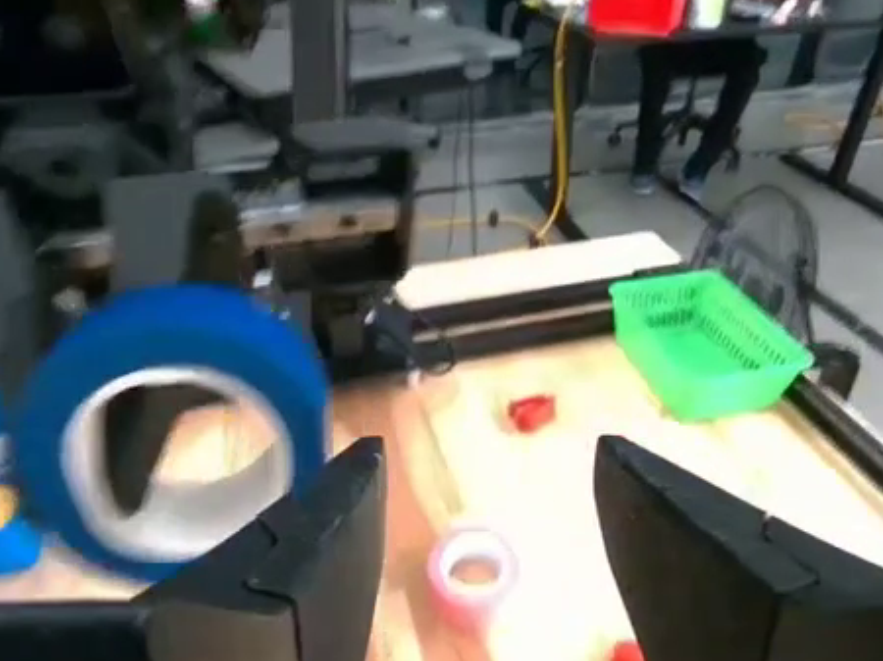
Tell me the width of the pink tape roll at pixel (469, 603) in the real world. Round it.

2 in

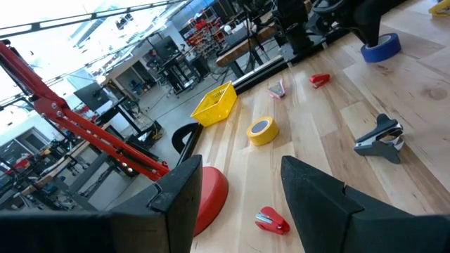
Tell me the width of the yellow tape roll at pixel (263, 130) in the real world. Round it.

2 in

